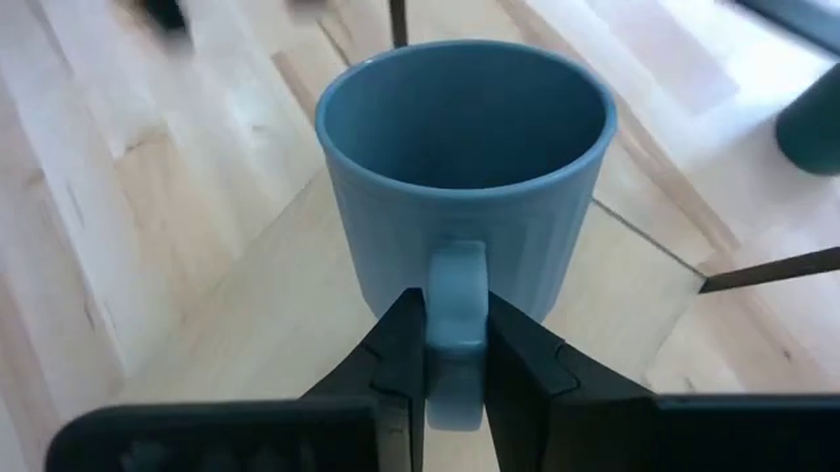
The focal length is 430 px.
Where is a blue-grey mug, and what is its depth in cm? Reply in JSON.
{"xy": [466, 172], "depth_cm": 17.4}
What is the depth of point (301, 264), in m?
0.227
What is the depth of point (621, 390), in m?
0.062
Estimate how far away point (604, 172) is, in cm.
27.9
